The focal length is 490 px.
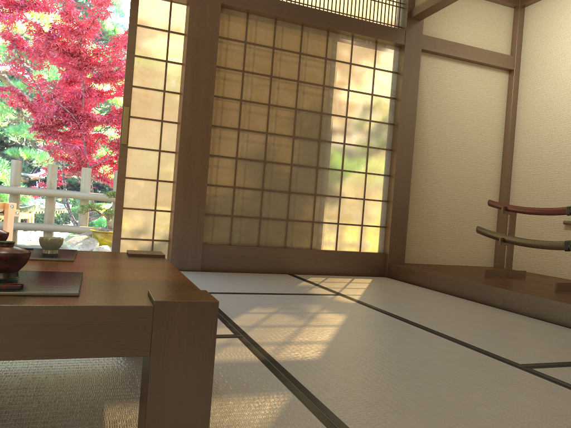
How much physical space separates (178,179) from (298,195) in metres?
1.09

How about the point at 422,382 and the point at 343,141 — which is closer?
the point at 422,382

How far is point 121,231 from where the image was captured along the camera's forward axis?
4.05 m

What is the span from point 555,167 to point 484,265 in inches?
47.5

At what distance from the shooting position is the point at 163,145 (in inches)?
163

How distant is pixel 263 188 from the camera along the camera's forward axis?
14.3 feet

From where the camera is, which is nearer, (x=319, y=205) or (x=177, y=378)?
(x=177, y=378)

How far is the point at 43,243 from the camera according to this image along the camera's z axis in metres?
1.60

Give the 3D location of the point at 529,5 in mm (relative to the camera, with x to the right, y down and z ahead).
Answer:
(2544, -2177, 5156)

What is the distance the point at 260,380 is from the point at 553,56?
471cm

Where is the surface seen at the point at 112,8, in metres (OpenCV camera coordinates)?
(-3.42, -4.07, 9.76)

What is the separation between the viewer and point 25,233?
9.24 m

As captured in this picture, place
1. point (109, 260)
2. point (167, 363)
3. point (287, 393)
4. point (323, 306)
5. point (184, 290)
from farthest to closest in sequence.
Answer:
point (323, 306), point (109, 260), point (287, 393), point (184, 290), point (167, 363)

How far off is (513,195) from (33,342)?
5.16 meters

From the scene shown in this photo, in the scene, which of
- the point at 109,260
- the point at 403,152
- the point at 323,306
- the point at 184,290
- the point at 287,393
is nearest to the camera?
the point at 184,290

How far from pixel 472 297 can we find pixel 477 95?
7.98ft

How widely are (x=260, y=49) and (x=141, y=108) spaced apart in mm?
1144

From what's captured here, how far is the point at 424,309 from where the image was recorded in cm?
310

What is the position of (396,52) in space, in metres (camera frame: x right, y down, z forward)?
(1.08, -1.57, 4.79)

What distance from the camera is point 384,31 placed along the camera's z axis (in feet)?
15.2

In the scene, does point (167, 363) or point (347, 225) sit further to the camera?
point (347, 225)

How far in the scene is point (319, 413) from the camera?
1353 mm

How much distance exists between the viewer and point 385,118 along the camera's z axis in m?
4.77
